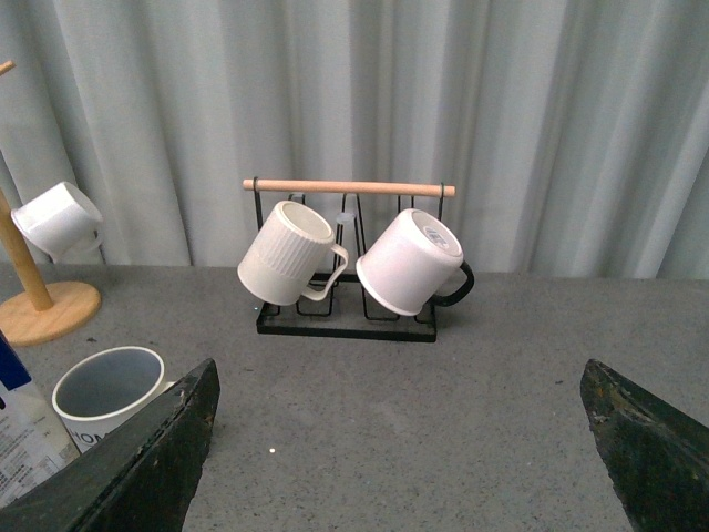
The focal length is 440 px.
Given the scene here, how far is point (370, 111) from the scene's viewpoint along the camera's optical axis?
0.605 meters

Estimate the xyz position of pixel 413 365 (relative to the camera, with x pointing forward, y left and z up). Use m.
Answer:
(0.507, -0.067, -0.108)

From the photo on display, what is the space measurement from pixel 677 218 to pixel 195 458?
2.454 feet

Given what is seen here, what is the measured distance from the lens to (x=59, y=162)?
62.0 cm

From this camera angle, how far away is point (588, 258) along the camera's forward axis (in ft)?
2.238

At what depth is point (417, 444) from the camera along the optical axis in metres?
0.412

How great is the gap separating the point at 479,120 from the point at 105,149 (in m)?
0.516

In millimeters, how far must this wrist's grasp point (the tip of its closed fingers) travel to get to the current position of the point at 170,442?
47

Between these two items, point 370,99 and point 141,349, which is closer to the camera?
point 141,349

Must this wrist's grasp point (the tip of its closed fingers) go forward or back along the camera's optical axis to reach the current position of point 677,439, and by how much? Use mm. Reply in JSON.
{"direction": "back", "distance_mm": 28}

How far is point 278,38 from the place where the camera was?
1.809 ft

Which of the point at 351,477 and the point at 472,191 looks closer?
the point at 351,477

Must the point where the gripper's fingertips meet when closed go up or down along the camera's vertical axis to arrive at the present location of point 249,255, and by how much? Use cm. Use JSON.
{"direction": "up", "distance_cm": 4.1}

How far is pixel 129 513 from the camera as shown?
6.7 centimetres

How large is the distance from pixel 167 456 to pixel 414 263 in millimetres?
393

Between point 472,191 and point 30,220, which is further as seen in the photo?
point 472,191

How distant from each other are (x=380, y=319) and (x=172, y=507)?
0.501m

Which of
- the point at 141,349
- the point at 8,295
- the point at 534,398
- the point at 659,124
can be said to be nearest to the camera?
the point at 141,349

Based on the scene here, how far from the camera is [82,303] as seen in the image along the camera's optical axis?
1.966ft

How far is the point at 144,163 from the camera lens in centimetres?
61.2

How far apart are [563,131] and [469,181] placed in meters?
0.145

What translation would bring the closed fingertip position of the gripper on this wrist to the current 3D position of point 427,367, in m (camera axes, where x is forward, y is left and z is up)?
(0.403, -0.074, -0.087)

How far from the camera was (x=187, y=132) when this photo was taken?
0.614 metres

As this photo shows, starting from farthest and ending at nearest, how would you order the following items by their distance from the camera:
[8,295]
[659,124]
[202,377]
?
[8,295] → [659,124] → [202,377]

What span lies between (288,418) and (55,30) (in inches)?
21.65

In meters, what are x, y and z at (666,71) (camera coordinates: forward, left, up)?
(0.554, -0.394, 0.253)

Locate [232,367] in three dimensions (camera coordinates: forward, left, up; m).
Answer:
(0.504, 0.141, -0.110)
